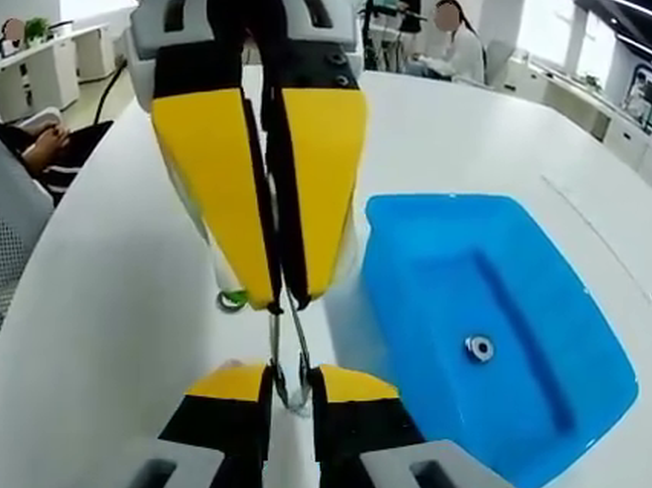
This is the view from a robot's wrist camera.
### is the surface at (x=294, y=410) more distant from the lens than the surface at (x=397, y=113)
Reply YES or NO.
NO

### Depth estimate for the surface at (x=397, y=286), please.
~15.5 centimetres

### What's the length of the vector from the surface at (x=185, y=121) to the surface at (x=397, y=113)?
~44.1 centimetres

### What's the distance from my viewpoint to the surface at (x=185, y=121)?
~6.7 centimetres

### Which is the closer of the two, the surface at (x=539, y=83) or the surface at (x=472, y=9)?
the surface at (x=539, y=83)

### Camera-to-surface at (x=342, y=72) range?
~8.2 centimetres

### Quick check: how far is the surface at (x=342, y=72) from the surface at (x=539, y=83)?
~323.6 centimetres

